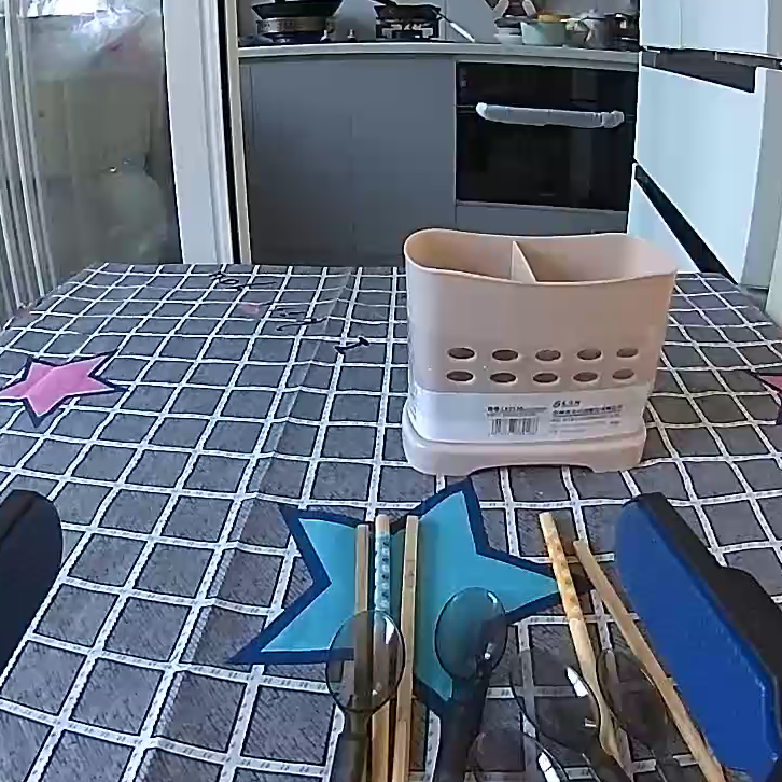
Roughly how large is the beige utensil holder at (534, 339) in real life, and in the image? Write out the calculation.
Actual span ~ 13.8 cm
Edges: (538, 463), (539, 237)
Span in pixels = sqrt((539 - 538)**2 + (463 - 237)**2) = 226 px
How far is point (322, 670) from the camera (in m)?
0.260
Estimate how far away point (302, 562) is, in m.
0.326
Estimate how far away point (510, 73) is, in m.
1.924
